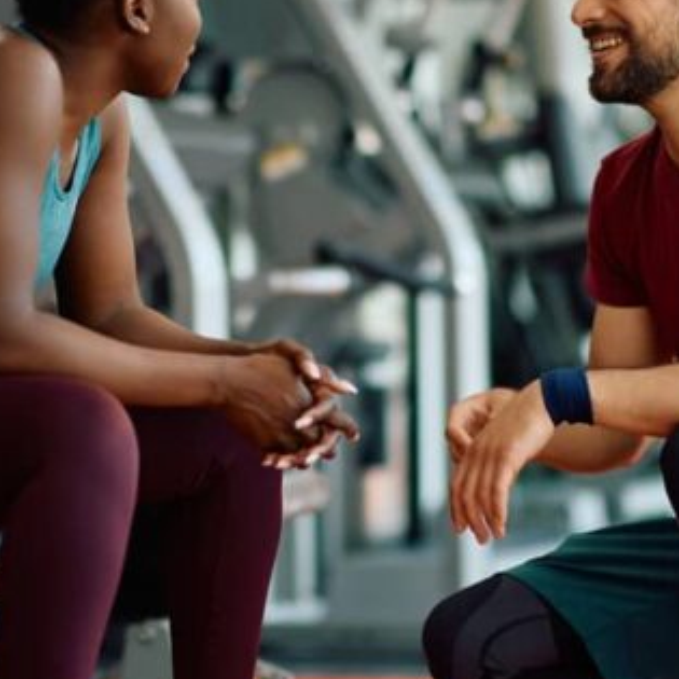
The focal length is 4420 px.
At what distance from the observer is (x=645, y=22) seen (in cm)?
390

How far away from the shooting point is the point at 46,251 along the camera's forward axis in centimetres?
384

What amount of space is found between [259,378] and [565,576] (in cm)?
46

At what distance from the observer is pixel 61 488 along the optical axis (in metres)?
3.43

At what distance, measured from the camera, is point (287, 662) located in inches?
299

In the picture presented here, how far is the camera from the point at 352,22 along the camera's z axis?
8335mm

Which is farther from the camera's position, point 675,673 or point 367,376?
point 367,376

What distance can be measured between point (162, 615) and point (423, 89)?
6.90 metres

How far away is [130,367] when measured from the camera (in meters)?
3.63

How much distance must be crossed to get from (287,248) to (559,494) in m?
1.67

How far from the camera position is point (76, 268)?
4091mm

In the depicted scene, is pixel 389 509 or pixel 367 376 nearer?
pixel 367 376

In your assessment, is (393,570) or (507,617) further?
(393,570)

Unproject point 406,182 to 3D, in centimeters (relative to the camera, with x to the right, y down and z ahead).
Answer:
(12, -28, 776)

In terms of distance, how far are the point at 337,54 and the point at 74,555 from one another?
4.63 meters

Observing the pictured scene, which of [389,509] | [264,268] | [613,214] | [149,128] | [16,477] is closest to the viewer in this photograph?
[16,477]

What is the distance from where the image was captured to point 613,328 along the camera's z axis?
13.8 feet

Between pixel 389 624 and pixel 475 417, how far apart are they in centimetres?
411

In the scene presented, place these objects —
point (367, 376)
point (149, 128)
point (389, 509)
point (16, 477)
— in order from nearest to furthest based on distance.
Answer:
point (16, 477) < point (149, 128) < point (367, 376) < point (389, 509)

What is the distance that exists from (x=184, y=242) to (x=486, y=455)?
10.3ft

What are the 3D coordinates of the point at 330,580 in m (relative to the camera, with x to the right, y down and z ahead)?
(-0.02, 0.44, 8.03)

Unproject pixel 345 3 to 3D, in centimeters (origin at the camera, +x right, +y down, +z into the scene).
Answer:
(1, -69, 911)

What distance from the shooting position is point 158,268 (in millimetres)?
7551
